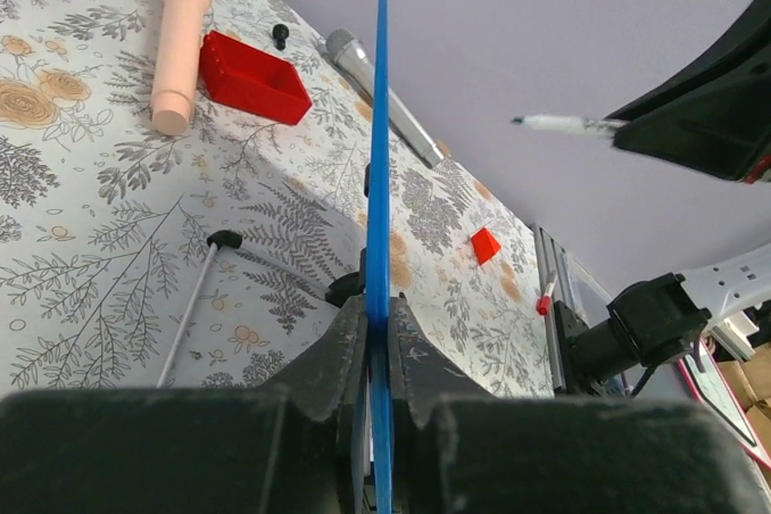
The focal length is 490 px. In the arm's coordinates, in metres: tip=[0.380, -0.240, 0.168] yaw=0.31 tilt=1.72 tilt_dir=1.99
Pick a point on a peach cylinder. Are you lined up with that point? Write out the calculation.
Peach cylinder: pixel (188, 11)
Spot straight below the gripper: (171, 491)
Error right in the image ≈ -0.133 m (measured in the arm's xy plane; from this camera angle, the point appears right of the landing spot)
Error up in the image ≈ 0.374 m
Image right, in the arm's axes = (cos(yaw), sin(yaw)) = (cos(0.31), sin(0.31)) = (0.952, 0.305)
Image up, in the arm's axes = (-sin(yaw), cos(yaw)) = (-0.305, 0.952)
Move = error right × image right + error up × image up = -0.133 × (0.952, 0.305) + 0.374 × (-0.305, 0.952) = (-0.241, 0.315) m
Target = tip + move = (0.380, -0.240) + (-0.241, 0.315) = (0.139, 0.075) m
Length of the move = √((-0.241)² + 0.315²) = 0.397 m
Lined up (within 0.02 m)? 0.397 ≥ 0.02, so no
